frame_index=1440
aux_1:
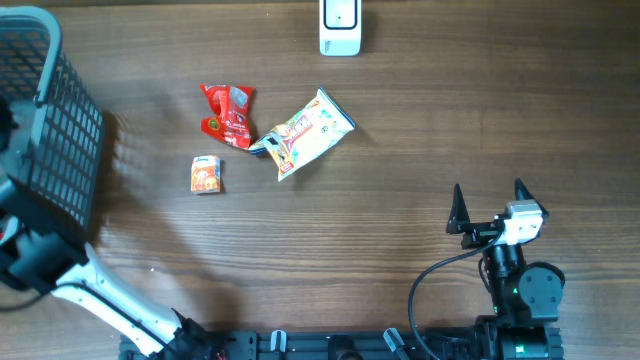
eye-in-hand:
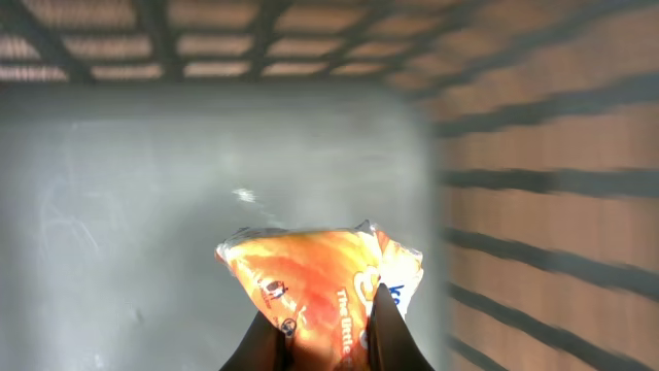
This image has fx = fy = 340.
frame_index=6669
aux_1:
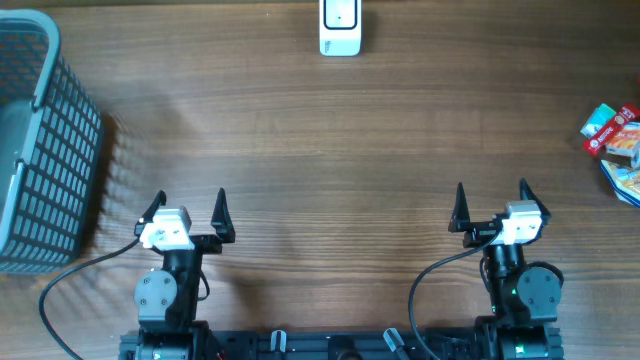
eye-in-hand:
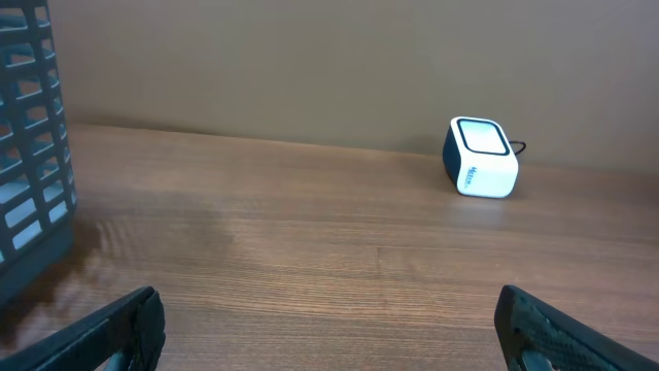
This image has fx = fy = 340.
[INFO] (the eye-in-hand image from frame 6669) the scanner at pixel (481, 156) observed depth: 19.5 inches
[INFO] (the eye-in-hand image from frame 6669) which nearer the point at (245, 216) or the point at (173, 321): the point at (173, 321)
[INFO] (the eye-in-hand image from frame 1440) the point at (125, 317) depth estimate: 6.5 inches
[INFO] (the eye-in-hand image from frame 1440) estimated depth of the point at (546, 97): 5.1 inches
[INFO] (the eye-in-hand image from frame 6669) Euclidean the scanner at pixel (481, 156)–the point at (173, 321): 17.6 inches
